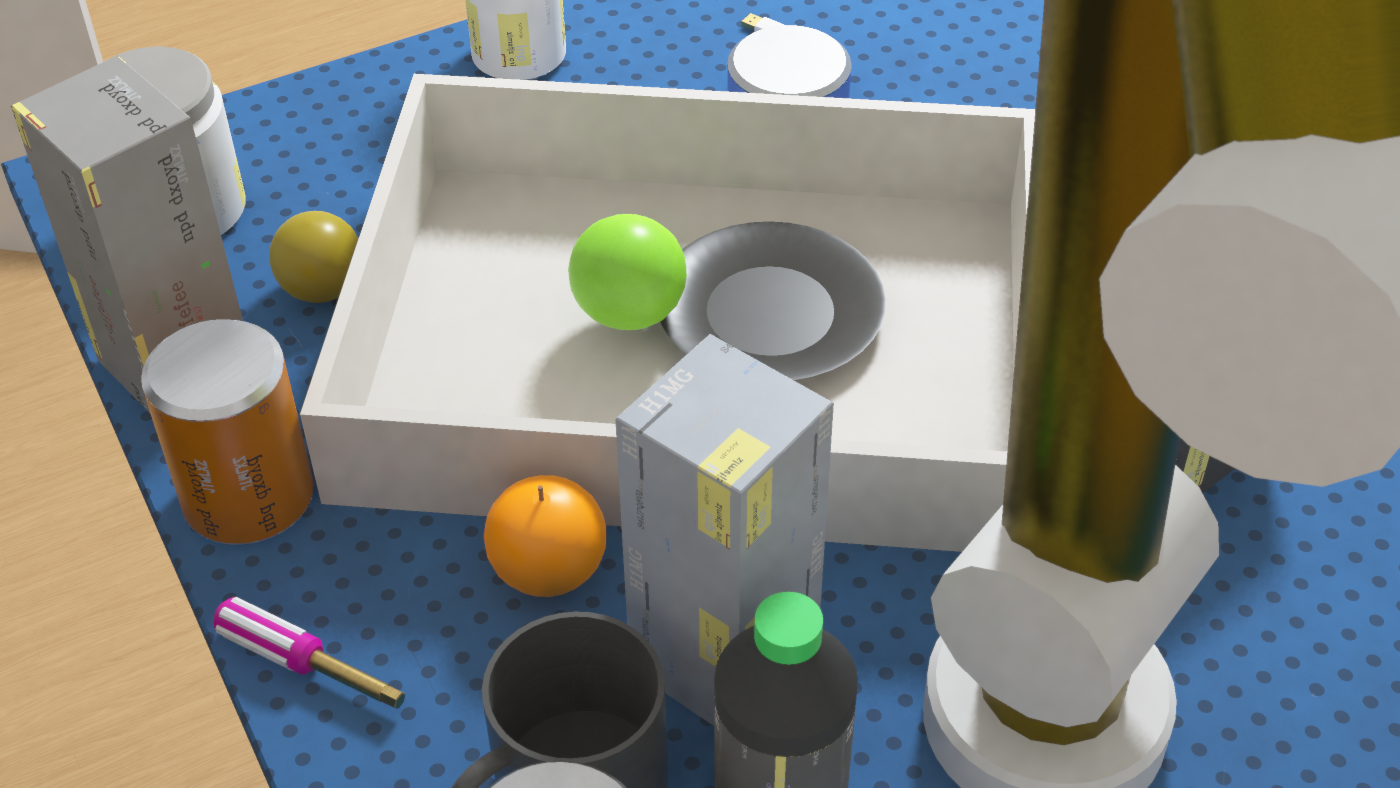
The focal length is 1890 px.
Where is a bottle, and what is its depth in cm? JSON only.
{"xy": [784, 701], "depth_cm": 83.8}
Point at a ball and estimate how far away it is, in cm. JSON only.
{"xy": [312, 255], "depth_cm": 114.2}
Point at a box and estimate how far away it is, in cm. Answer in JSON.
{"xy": [718, 506], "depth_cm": 83.6}
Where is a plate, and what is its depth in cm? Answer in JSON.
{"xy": [779, 297], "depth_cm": 117.3}
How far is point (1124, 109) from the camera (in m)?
0.651
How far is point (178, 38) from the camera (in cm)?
286.3
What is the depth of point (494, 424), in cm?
101.0
